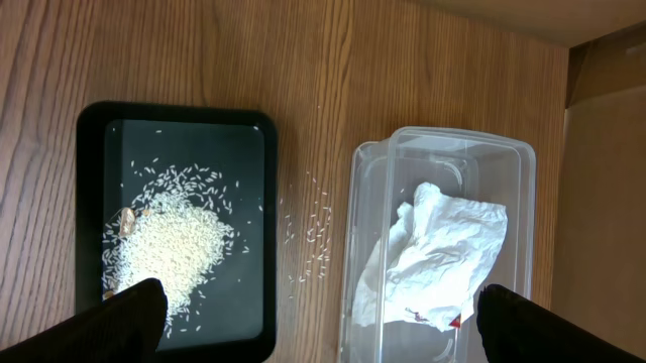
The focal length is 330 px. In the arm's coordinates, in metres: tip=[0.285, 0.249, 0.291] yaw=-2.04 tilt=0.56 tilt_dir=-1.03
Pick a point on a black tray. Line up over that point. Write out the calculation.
Black tray: pixel (223, 140)
Where the gripper would land: (240, 213)
Gap right in the image ≈ -0.020 m
Gap up in the image ≈ 0.083 m
Image right, in the arm's axes = (cos(yaw), sin(yaw)) = (cos(-2.04), sin(-2.04)) = (-0.452, -0.892)
Image up, in the arm's axes = (-sin(yaw), cos(yaw)) = (0.892, -0.452)
Move = gap right × image right + gap up × image up = -0.020 × (-0.452, -0.892) + 0.083 × (0.892, -0.452) = (0.083, -0.020) m
Goal = tip + move = (0.285, 0.249) + (0.083, -0.020) = (0.368, 0.229) m
Length of the move = √(0.083² + (-0.020)²) = 0.085 m
Lined up already (within 0.02 m)? 0.085 ≥ 0.02, so no
